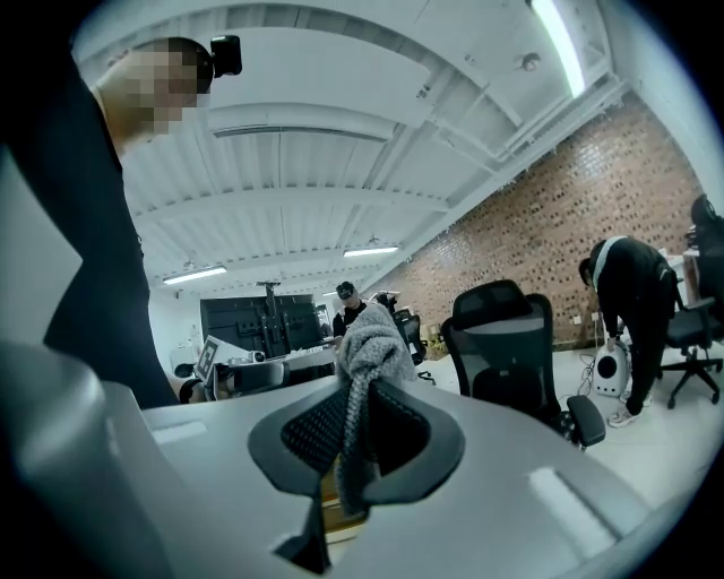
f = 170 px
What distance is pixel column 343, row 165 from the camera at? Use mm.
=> around 1725 millimeters
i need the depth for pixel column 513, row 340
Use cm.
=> around 57.7 centimeters
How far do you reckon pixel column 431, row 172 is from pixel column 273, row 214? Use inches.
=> around 92.8 inches
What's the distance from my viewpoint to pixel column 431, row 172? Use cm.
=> around 210.9 centimeters
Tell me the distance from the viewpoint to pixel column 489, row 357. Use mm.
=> around 642 millimeters
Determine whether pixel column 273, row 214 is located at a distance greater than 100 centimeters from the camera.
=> yes
